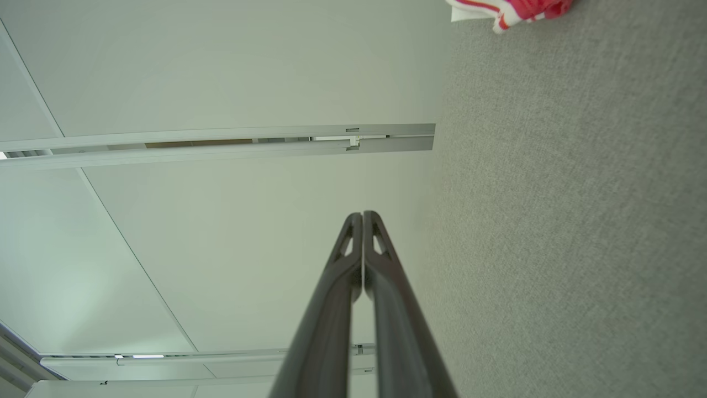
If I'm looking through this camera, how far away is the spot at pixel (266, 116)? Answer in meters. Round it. 0.70 meters
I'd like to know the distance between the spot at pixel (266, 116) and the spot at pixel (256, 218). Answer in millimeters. 342 millimeters
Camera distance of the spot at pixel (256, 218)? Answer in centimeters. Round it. 88 centimeters
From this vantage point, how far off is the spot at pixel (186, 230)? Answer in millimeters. 905 millimeters
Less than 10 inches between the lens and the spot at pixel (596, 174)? yes
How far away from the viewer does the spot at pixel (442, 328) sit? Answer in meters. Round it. 0.38 meters
